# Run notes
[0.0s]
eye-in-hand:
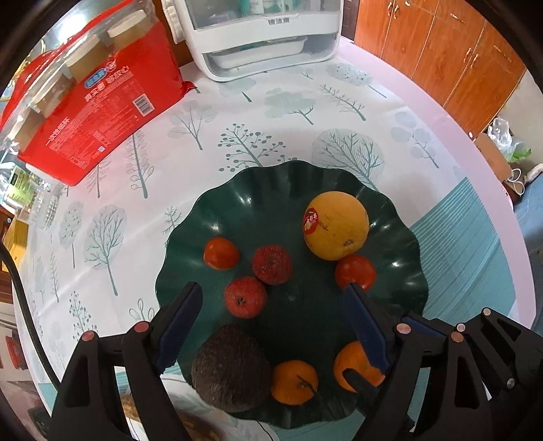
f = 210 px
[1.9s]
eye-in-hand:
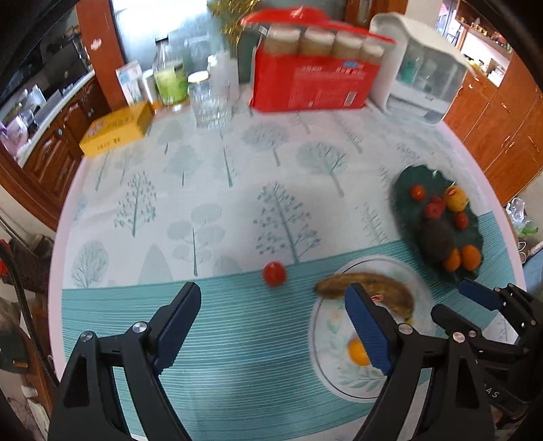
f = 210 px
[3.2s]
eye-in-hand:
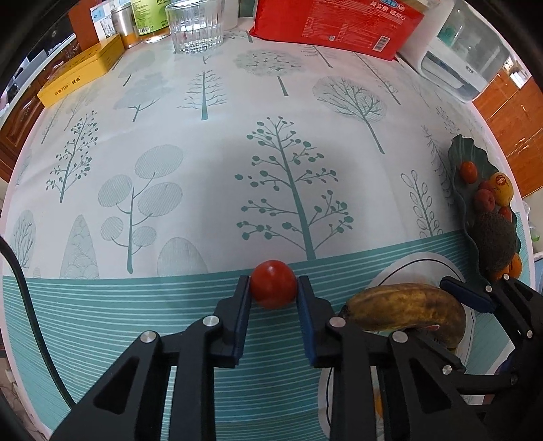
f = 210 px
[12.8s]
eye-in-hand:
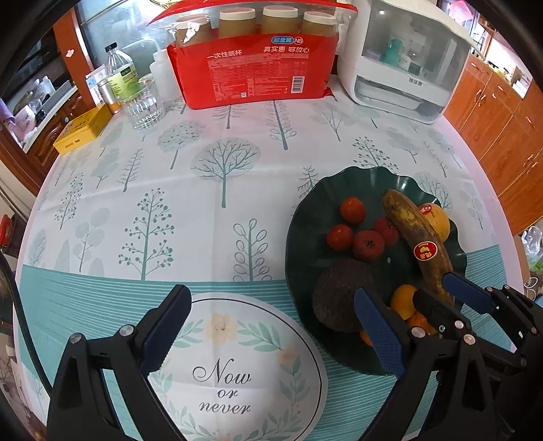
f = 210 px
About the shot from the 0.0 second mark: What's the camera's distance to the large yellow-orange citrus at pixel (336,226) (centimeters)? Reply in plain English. The distance from the camera to the large yellow-orange citrus at pixel (336,226) is 14 cm.
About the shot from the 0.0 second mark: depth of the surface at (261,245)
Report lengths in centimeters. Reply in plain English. The surface at (261,245) appears at a camera distance of 19 cm.
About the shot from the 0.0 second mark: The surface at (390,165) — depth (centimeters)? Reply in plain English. The surface at (390,165) is at a depth of 21 cm.
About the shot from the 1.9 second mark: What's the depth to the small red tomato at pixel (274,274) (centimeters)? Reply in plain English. The photo places the small red tomato at pixel (274,274) at a depth of 23 cm.
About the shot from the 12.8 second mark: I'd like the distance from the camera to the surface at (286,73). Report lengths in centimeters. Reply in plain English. By my estimate, the surface at (286,73) is 29 cm from the camera.
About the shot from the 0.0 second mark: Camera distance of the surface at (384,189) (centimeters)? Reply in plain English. The camera sees the surface at (384,189) at a depth of 20 cm.
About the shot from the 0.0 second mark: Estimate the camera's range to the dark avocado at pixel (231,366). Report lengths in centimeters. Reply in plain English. Looking through the camera, the dark avocado at pixel (231,366) is about 11 cm away.
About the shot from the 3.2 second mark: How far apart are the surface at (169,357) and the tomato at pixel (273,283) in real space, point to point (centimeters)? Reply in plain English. The estimated distance from the tomato at pixel (273,283) to the surface at (169,357) is 6 cm.
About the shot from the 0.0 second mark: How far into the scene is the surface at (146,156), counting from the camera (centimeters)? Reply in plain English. In camera coordinates, the surface at (146,156) has a depth of 24 cm.
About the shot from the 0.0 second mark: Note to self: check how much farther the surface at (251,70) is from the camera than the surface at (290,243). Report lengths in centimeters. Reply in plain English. How much farther the surface at (251,70) is than the surface at (290,243) from the camera: 9 cm.
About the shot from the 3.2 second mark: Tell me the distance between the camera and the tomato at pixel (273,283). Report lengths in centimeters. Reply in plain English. The scene depth at the tomato at pixel (273,283) is 11 cm.
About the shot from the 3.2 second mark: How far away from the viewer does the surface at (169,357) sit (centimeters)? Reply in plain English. The surface at (169,357) has a depth from the camera of 6 cm.
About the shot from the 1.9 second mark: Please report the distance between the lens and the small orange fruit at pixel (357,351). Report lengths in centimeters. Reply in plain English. The small orange fruit at pixel (357,351) sits 19 cm from the camera.
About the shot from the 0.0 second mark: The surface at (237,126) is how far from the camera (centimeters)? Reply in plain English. The surface at (237,126) is at a depth of 24 cm.
